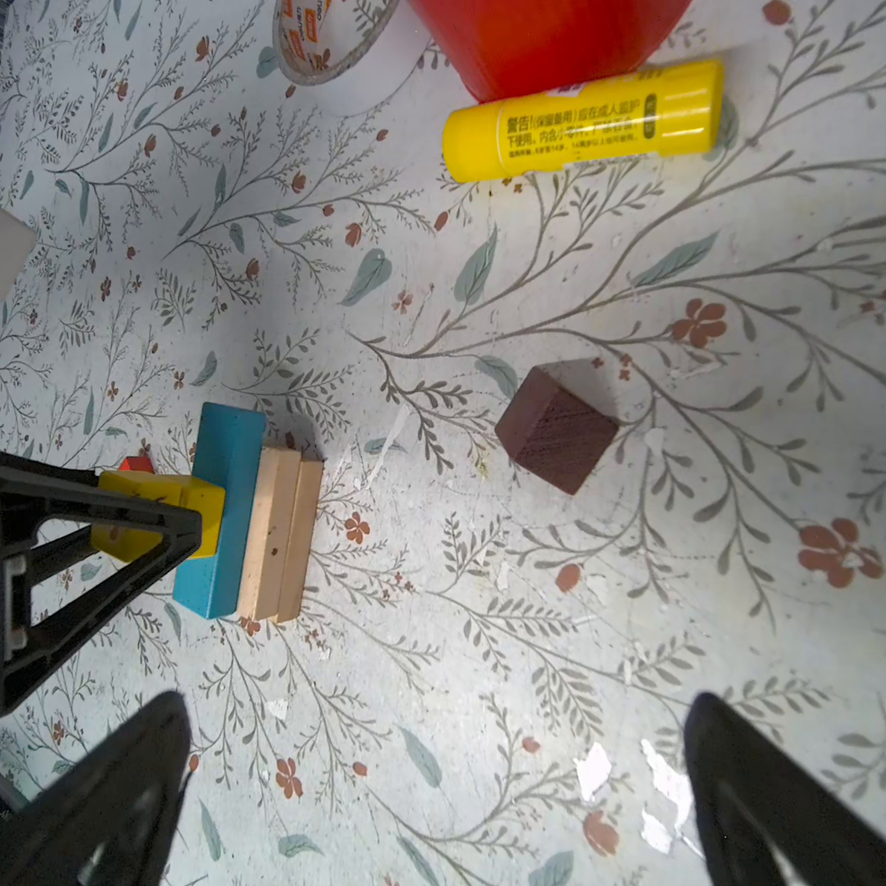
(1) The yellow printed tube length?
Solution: It measures roughly 0.10 m.
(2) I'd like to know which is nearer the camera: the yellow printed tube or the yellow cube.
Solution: It looks like the yellow printed tube is nearer.
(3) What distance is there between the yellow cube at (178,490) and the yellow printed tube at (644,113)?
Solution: About 0.21 m apart.
